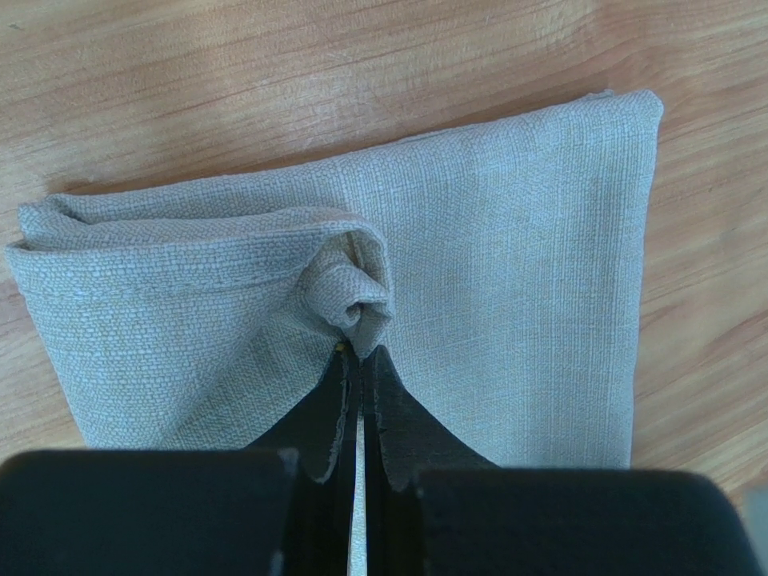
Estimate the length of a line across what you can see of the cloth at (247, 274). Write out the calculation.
Real size ≈ 17.6 cm
Opposite edges: (13, 272), (640, 279)
Size in the image = √((640 − 13)² + (279 − 272)²) = 627 px
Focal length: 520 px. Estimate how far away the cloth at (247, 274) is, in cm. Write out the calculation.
Distance = focal length × real size / size in the image = 520 × 17.6 / 627 = 14.6 cm
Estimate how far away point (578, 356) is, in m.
0.176
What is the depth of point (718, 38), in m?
0.156
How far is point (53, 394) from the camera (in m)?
0.136
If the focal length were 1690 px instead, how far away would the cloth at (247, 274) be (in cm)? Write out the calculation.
Distance = focal length × real size / size in the image = 1690 × 17.6 / 627 = 47.4 cm
